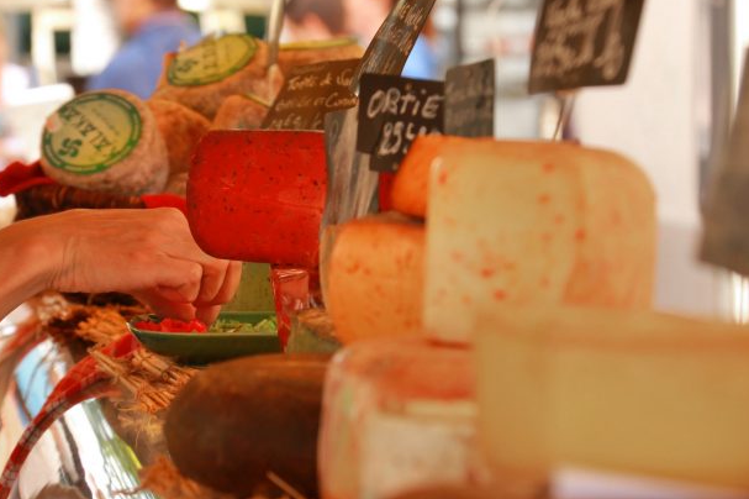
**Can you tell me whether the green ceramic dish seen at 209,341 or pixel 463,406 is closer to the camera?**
pixel 463,406

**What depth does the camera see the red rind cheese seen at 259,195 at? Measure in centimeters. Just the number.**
146.6

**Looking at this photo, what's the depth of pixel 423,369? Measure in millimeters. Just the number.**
987

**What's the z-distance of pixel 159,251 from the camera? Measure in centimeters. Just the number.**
157.5

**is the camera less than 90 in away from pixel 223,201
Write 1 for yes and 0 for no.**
1

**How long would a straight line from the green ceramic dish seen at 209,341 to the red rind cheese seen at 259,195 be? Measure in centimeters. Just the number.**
12.8

